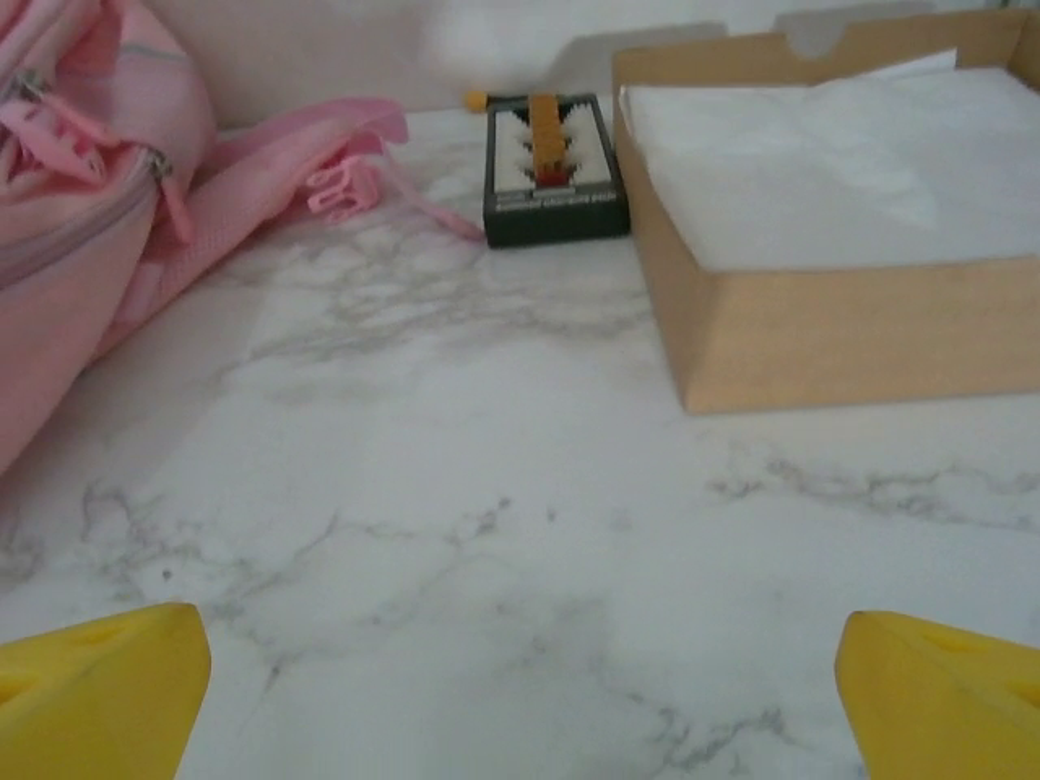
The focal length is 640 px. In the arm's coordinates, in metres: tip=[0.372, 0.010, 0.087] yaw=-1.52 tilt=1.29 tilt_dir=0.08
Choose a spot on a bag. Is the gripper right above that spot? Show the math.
Bag: at (82, 195)
Going straight down, the gripper lands: below the picture
Offset right in the picture: about -0.175 m
Offset up in the picture: about 0.190 m
Picture right, in the arm's axes = (cos(yaw), sin(yaw)) = (cos(-1.52), sin(-1.52)) = (0.051, -0.999)
Picture up, in the arm's axes = (-sin(yaw), cos(yaw)) = (0.999, 0.051)
Move = offset right * picture right + offset up * picture up = -0.175 * (0.051, -0.999) + 0.190 * (0.999, 0.051) = (0.181, 0.185) m
New position = tip + move = (0.372, 0.010) + (0.181, 0.185) = (0.553, 0.195) m
Distance to move = sqrt(0.181^2 + 0.185^2) = 0.259 m
Lined up (within 0.02 m)? 0.259 >= 0.02, so no
